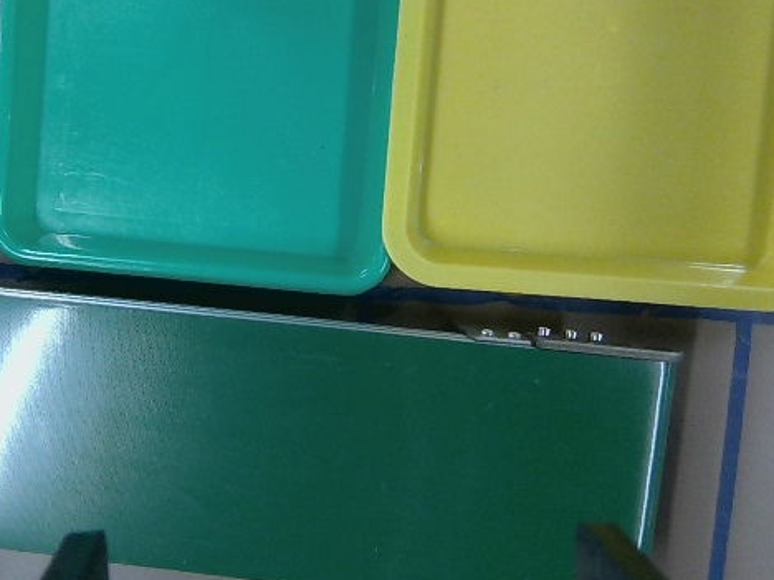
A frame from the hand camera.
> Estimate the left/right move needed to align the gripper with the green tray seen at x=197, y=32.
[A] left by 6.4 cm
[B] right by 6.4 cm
A
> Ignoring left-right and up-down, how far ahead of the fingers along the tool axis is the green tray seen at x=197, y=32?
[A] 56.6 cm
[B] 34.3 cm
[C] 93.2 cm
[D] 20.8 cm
B
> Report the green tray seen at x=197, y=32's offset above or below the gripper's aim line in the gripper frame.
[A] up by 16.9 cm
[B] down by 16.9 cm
A
